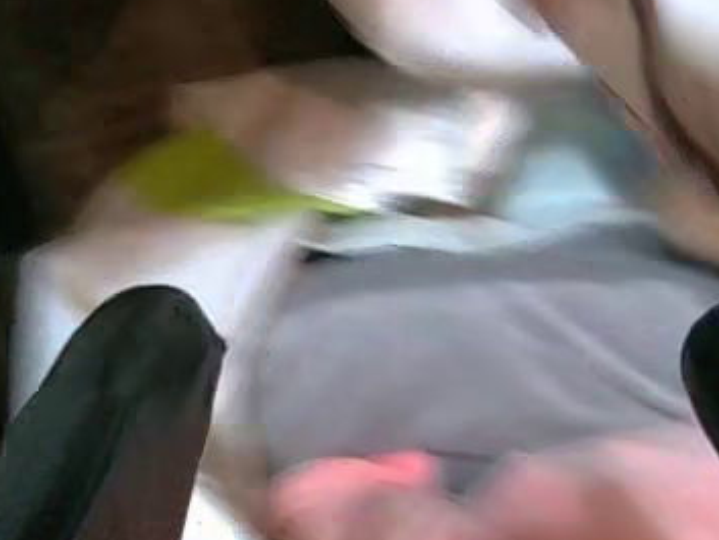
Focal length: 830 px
### I need to know: is the spot at (53,371) over 0.13 m from the camera? Write 1 for yes and 0 for no.
0

### Please compute the straight-line distance between the spot at (176,469) and the spot at (113,310). I need it in m.
0.019 m

### From the viewpoint of this shot, is the spot at (98,404) under 0.04 m away? Write 1 for yes and 0 for no.
0

### How distant is the spot at (82,492) from the spot at (117,398)? I need it in m.
0.012 m

### Depth estimate for the spot at (117,398), please. I need it in m.
0.076 m

### Does the spot at (82,492) or the spot at (113,310) sit farther from the camera?
the spot at (113,310)

### Depth reading at the spot at (168,386)? I need it in m.
0.088 m

### Range to the spot at (176,469)? I need it in m.
0.088 m

